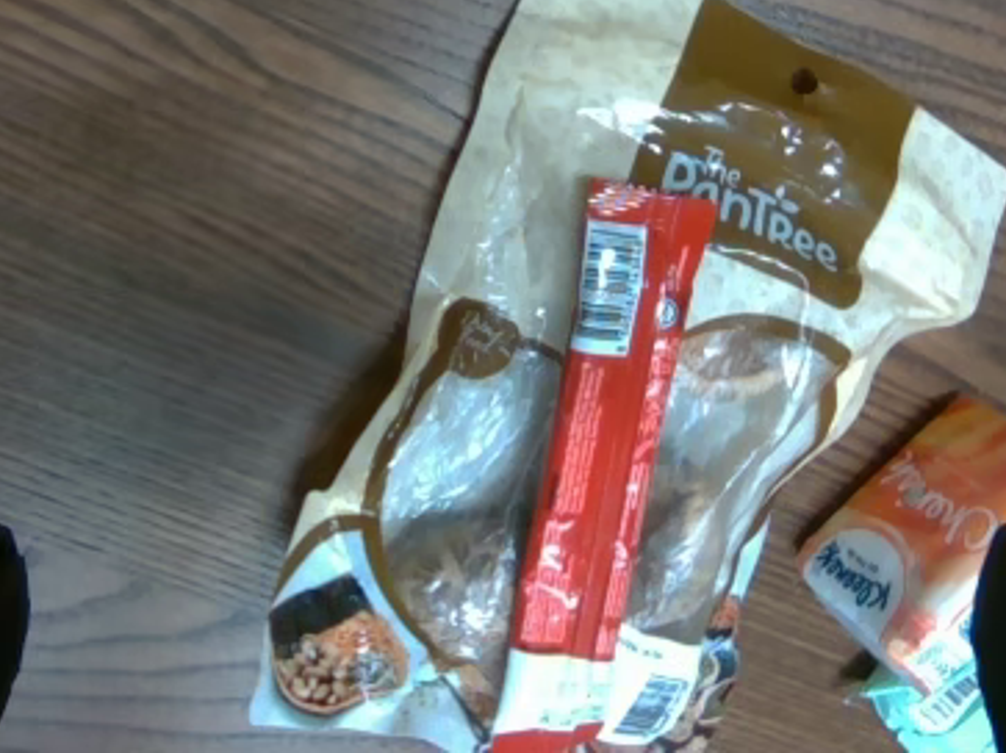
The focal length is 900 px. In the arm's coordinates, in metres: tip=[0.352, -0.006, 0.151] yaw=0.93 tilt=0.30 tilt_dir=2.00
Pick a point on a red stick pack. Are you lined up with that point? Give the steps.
Red stick pack: at (644, 236)
Going straight down, the gripper lands at: (399, 267)
Error right in the picture ≈ 0.058 m
Error up in the picture ≈ 0.014 m
Picture right, in the arm's axes = (cos(yaw), sin(yaw)) = (cos(0.93), sin(0.93)) = (0.598, 0.802)
Picture up, in the arm's axes = (-sin(yaw), cos(yaw)) = (-0.802, 0.598)
Move = error right × picture right + error up × picture up = 0.058 × (0.598, 0.802) + 0.014 × (-0.802, 0.598) = (0.023, 0.055) m
Goal = tip + move = (0.352, -0.006) + (0.023, 0.055) = (0.375, 0.049) m
Distance to move = √(0.023² + 0.055²) = 0.060 m
Lined up (within 0.02 m)? 0.060 ≥ 0.02, so no
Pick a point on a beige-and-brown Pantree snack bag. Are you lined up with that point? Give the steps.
Beige-and-brown Pantree snack bag: at (652, 92)
Going straight down, the gripper lands at: (399, 267)
Error right in the picture ≈ 0.064 m
Error up in the picture ≈ 0.049 m
Picture right, in the arm's axes = (cos(yaw), sin(yaw)) = (cos(0.93), sin(0.93)) = (0.598, 0.802)
Picture up, in the arm's axes = (-sin(yaw), cos(yaw)) = (-0.802, 0.598)
Move = error right × picture right + error up × picture up = 0.064 × (0.598, 0.802) + 0.049 × (-0.802, 0.598) = (-0.001, 0.081) m
Goal = tip + move = (0.352, -0.006) + (-0.001, 0.081) = (0.351, 0.075) m
Distance to move = √((-0.001)² + 0.081²) = 0.081 m
Lined up (within 0.02 m)? 0.081 ≥ 0.02, so no
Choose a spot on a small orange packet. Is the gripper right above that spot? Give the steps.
Small orange packet: at (976, 474)
Going straight down, the gripper lands at: (399, 267)
Error right in the picture ≈ 0.159 m
Error up in the picture ≈ -0.056 m
Picture right, in the arm's axes = (cos(yaw), sin(yaw)) = (cos(0.93), sin(0.93)) = (0.598, 0.802)
Picture up, in the arm's axes = (-sin(yaw), cos(yaw)) = (-0.802, 0.598)
Move = error right × picture right + error up × picture up = 0.159 × (0.598, 0.802) + (-0.056) × (-0.802, 0.598) = (0.140, 0.094) m
Goal = tip + move = (0.352, -0.006) + (0.140, 0.094) = (0.492, 0.088) m
Distance to move = √(0.140² + 0.094²) = 0.169 m
Lined up (within 0.02 m)? 0.169 ≥ 0.02, so no
